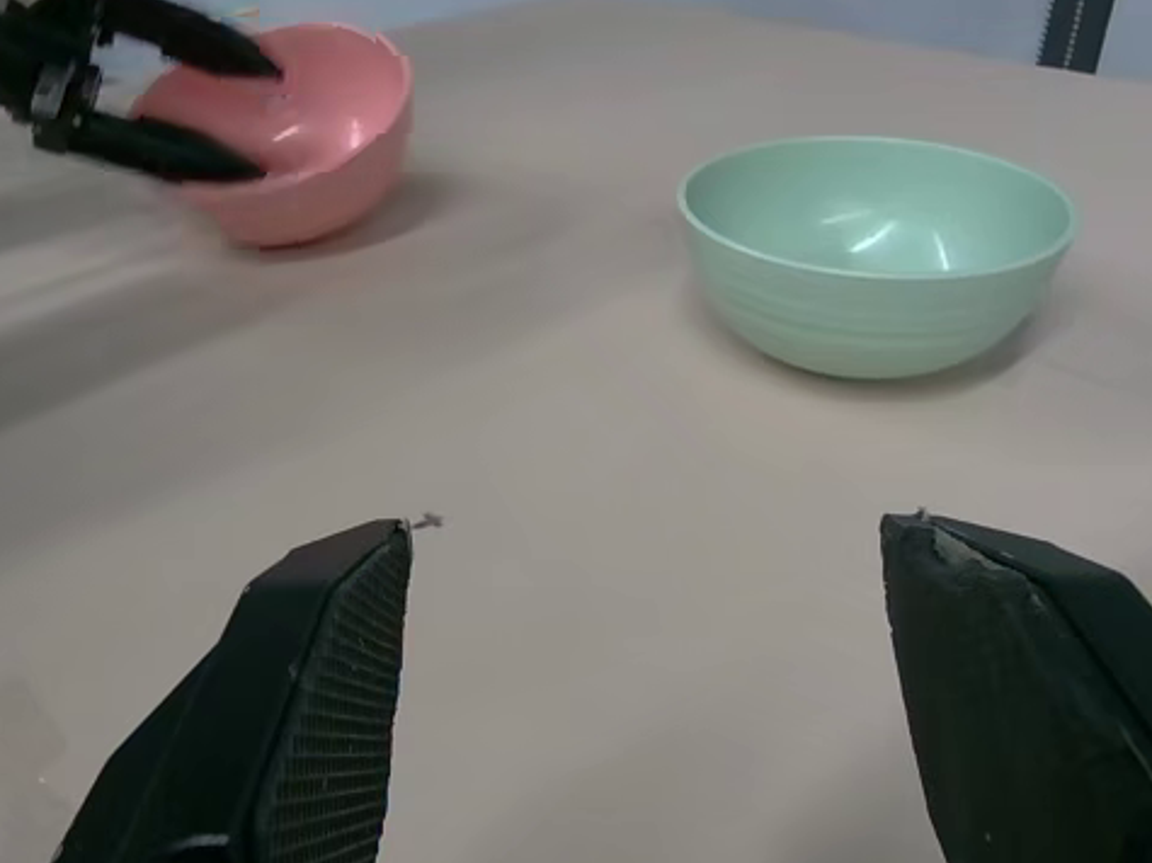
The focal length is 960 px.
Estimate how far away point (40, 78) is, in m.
0.345
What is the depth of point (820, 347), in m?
0.299
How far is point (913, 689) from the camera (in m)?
0.094
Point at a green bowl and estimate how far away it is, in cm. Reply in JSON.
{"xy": [857, 231], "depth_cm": 37.6}
